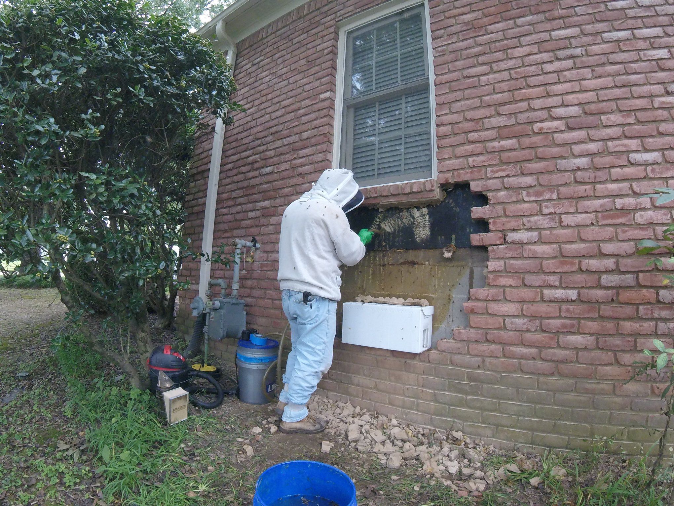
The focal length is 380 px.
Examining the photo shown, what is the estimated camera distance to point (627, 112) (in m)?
2.57

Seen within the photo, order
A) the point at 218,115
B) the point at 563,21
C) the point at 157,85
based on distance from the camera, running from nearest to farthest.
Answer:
the point at 563,21 < the point at 157,85 < the point at 218,115

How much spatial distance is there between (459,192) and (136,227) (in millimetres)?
2703

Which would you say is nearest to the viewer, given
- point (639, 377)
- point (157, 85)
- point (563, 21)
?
point (639, 377)

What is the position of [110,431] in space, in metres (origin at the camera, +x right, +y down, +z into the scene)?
(-1.57, 1.23, 2.65)

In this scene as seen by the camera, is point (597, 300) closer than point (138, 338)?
Yes

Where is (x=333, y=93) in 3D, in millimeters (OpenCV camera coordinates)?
(-32, -1614, 3865)

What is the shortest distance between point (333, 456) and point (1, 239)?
2.73m

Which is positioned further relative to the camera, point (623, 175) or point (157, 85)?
point (157, 85)

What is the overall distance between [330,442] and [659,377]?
215 centimetres

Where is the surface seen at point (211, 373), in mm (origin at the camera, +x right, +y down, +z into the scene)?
(-1168, 1122, 3564)

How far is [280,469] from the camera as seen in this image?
201 cm

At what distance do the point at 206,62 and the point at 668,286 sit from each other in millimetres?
4224

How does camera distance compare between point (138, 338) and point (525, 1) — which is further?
point (138, 338)

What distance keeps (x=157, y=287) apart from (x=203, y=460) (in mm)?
2892

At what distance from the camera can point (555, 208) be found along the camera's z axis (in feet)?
8.61

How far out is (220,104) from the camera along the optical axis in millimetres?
3982

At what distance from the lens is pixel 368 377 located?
321cm

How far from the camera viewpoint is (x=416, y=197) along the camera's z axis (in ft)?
10.3

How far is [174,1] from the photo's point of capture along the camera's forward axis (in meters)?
11.2

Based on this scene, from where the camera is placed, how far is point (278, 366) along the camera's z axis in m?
3.31

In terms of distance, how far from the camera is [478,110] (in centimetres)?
297

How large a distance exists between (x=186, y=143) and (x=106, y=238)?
84.0 inches
